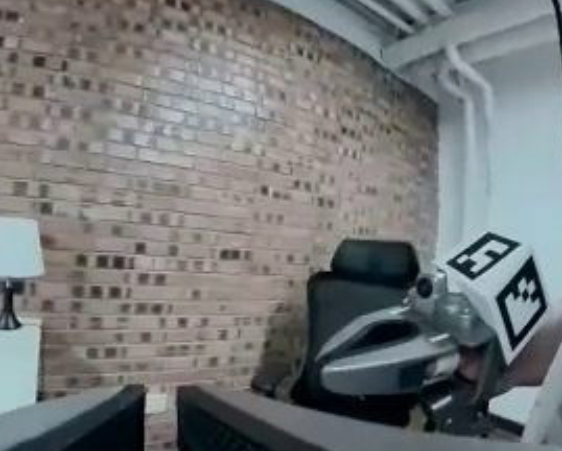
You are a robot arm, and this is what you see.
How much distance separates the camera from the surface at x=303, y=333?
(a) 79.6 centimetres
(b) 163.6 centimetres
b
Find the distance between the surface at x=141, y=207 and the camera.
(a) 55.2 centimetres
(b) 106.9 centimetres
b
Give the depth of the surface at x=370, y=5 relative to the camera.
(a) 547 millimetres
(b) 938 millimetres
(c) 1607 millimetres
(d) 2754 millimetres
c
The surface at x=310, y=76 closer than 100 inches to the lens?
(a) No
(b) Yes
b
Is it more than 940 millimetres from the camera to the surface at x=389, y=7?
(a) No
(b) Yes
b
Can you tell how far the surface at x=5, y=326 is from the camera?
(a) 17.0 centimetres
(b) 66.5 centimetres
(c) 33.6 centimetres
b
